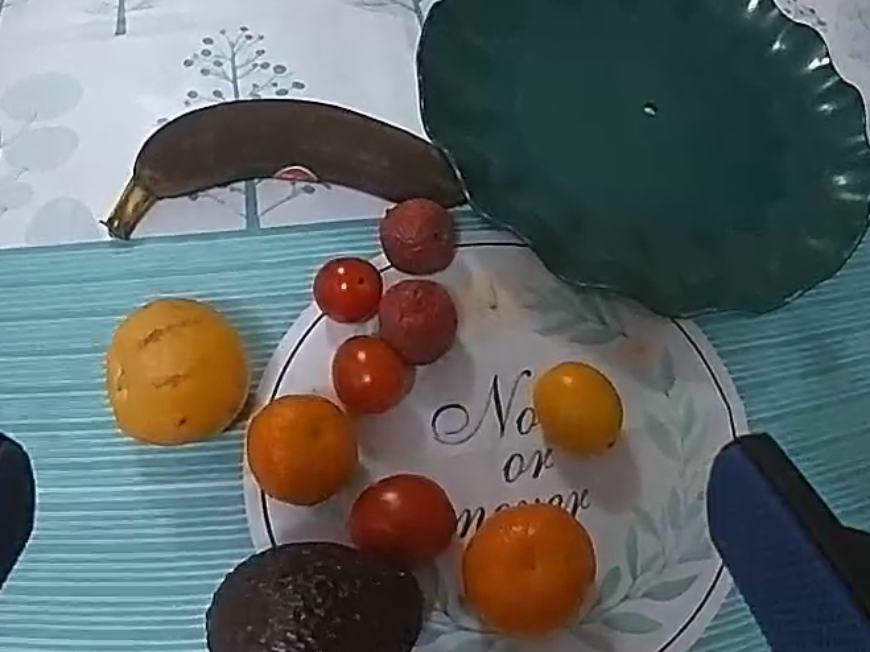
- If the small yellow fruit located at [178, 363] were used as a stand-in for the size of the green plate located at [626, 100], would that overestimate or underestimate the size of the green plate located at [626, 100]?
a) underestimate
b) overestimate
- a) underestimate
- Cropping away the half of the image with the part of the green plate located at [626, 100], which half would be kept, left or right?
a) right
b) left
- b) left
- Holding which one near the lens would still let the robot see more of the scene, the green plate located at [626, 100] or the avocado?
a) the green plate
b) the avocado
- b) the avocado
- Taking horizontal pixel position as a number rising toward the right, does the red tomato located at [399, 518] score lower than the small yellow fruit located at [178, 363]?
a) no
b) yes
- a) no
- If I put my fingers on the right side of the red tomato located at [399, 518], from the camera's view, are they between the red tomato located at [399, 518] and the small yellow fruit located at [178, 363]?
a) no
b) yes
- a) no
